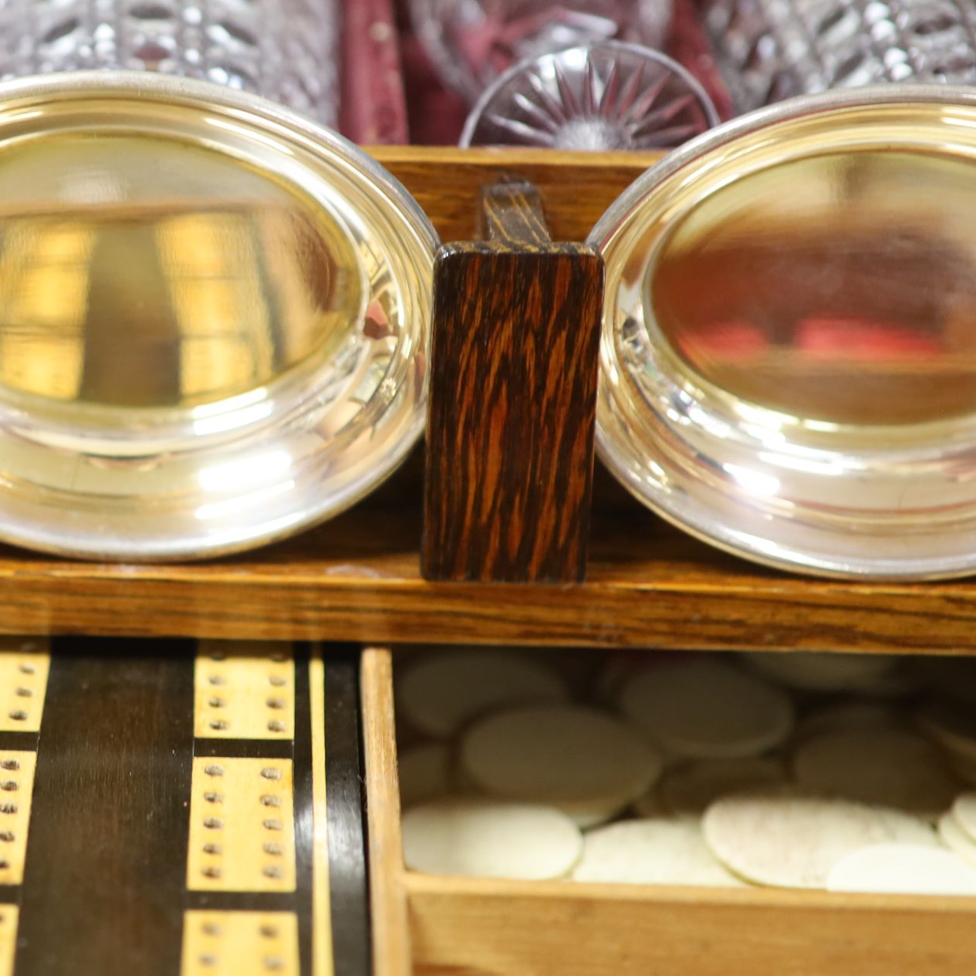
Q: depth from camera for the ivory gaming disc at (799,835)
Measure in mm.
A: 497
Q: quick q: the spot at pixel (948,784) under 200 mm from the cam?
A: no
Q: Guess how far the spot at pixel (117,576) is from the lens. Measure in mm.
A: 472
